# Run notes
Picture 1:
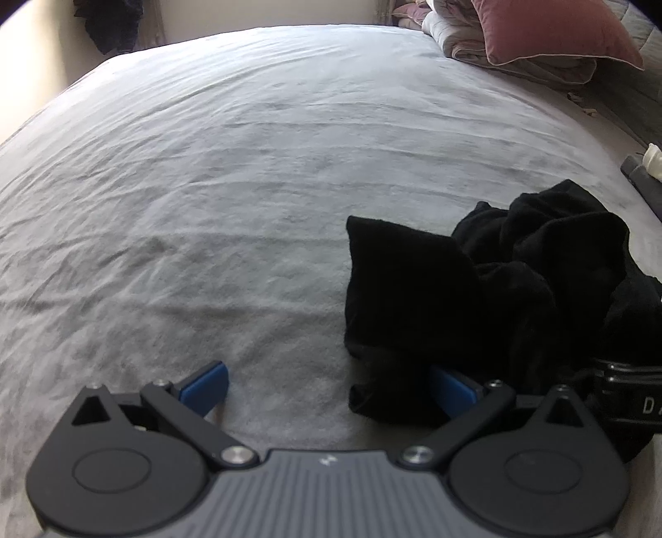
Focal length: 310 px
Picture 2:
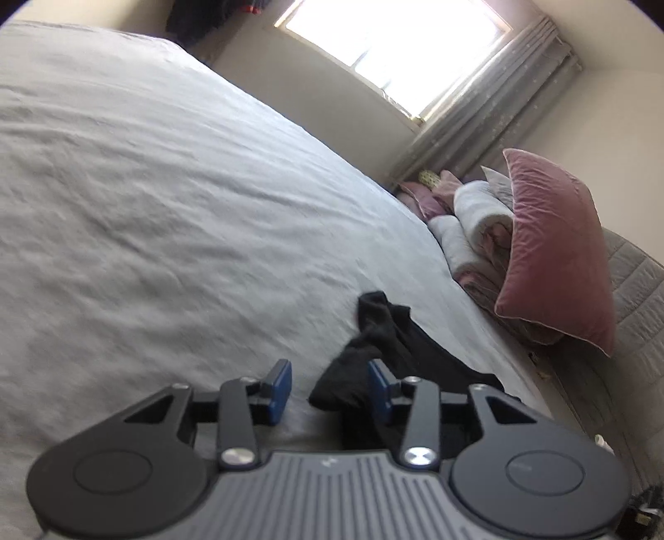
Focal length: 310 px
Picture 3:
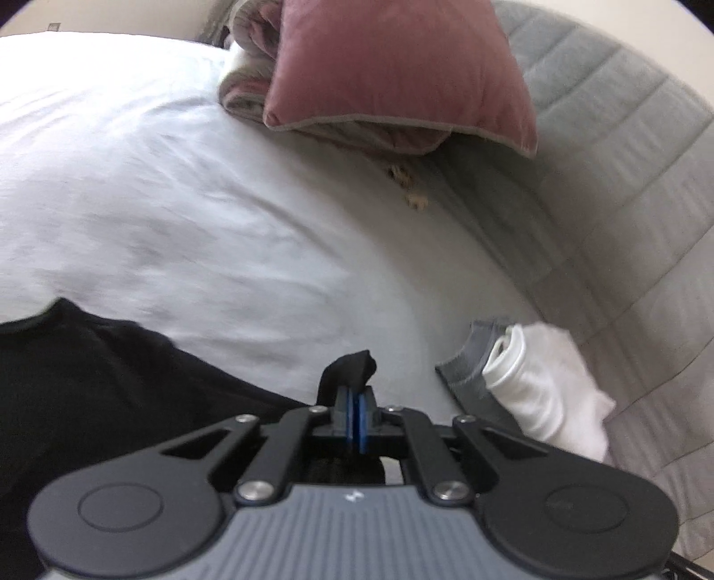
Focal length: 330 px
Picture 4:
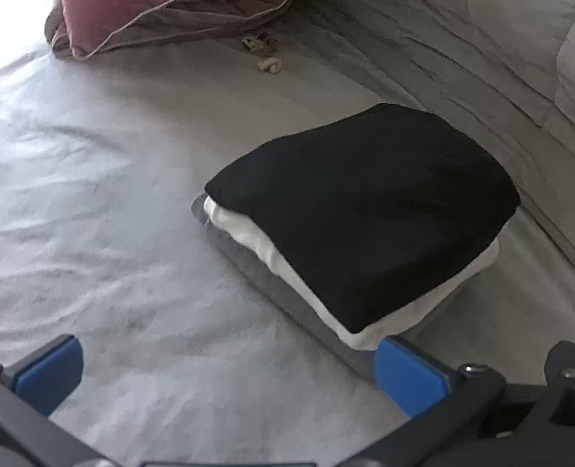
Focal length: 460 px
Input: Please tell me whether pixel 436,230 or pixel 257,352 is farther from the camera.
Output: pixel 257,352
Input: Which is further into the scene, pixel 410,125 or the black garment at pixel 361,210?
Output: pixel 410,125
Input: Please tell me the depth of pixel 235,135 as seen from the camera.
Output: 501 millimeters
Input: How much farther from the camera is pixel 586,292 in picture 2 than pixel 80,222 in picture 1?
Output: 374 millimeters
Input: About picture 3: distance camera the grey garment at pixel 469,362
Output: 274 millimeters
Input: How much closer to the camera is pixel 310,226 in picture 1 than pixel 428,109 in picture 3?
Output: 178 millimeters
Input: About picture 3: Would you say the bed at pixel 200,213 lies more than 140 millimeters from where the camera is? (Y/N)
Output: Y
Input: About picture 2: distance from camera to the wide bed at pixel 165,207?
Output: 201 millimeters
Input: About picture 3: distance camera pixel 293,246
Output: 311 millimeters
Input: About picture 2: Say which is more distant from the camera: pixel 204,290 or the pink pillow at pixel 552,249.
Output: the pink pillow at pixel 552,249
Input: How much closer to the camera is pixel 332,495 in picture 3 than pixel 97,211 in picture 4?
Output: 331 millimeters
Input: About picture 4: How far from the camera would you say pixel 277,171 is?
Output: 297 millimeters
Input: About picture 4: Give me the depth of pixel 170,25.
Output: 702 millimeters
